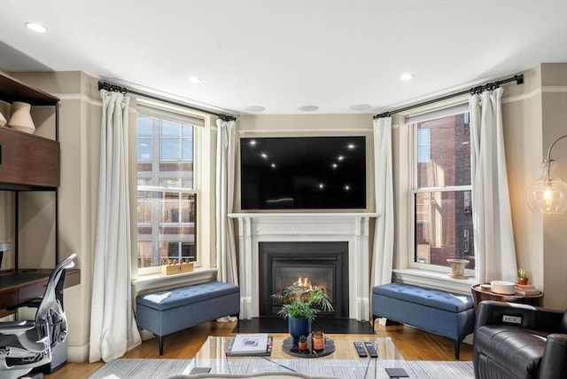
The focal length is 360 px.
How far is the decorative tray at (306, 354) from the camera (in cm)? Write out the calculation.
Endpoints: (281, 347), (335, 348)
Actual span: about 37.9 cm
Span in the image = sqrt((335 - 281)^2 + (348 - 347)^2) = 54 px
Distance = focal length * actual span / span in the image = 360 * 37.9 / 54 = 252.7 cm
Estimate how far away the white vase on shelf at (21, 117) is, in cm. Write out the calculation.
Endpoints: (21, 101), (21, 131)
Actual span: about 24.0 cm
Span in the image = 131 - 101 = 30 px
Distance = focal length * actual span / span in the image = 360 * 24.0 / 30 = 288.0 cm
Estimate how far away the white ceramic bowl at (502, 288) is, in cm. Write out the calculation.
Endpoints: (490, 286), (515, 288)
Actual span: about 21.0 cm
Span in the image = sqrt((515 - 490)^2 + (288 - 286)^2) = 25 px
Distance = focal length * actual span / span in the image = 360 * 21.0 / 25 = 302.4 cm
